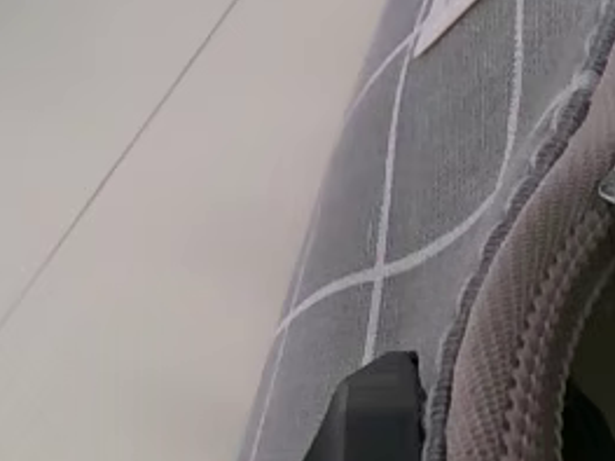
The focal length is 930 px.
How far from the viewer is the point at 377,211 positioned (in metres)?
0.142

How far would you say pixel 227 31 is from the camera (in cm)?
31.3

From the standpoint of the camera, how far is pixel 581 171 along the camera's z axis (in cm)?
7.2

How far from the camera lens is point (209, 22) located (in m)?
0.325

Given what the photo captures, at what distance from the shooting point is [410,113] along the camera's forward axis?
0.145 m

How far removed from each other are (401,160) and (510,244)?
7.0cm

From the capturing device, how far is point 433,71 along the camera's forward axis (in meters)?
0.141

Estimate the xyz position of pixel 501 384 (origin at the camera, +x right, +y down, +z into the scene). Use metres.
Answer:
(0.014, 0.011, 0.066)

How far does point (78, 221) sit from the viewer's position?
31.3cm

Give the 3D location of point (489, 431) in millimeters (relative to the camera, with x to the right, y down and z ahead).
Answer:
(13, 14, 65)

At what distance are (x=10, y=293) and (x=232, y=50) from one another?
0.363ft

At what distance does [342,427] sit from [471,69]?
0.230 ft

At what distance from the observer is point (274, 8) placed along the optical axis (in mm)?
301

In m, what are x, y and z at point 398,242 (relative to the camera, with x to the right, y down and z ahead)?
(0.013, 0.002, 0.128)

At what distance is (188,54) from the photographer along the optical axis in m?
0.322
